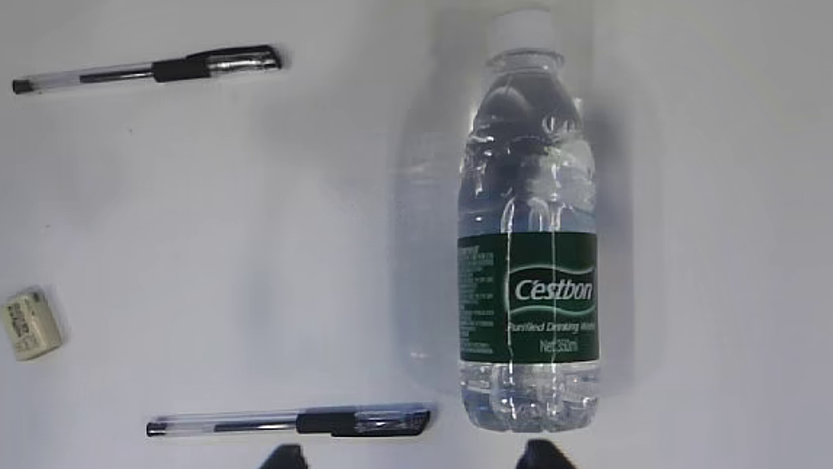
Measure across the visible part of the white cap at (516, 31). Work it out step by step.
True span ≈ 2.7 cm
Opposite edges: (489, 33), (554, 29)
Span in pixels = sqrt((554 - 489)^2 + (33 - 29)^2) = 65 px
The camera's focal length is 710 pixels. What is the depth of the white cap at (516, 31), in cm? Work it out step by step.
Distance from the camera = focal length * true span / span in pixels = 710 * 2.7 / 65 = 29.5 cm
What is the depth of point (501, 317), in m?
0.288
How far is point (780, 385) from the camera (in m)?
0.322
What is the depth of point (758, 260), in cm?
32.2
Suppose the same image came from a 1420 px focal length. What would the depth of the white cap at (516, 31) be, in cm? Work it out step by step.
Distance from the camera = focal length * true span / span in pixels = 1420 * 2.7 / 65 = 59.0 cm
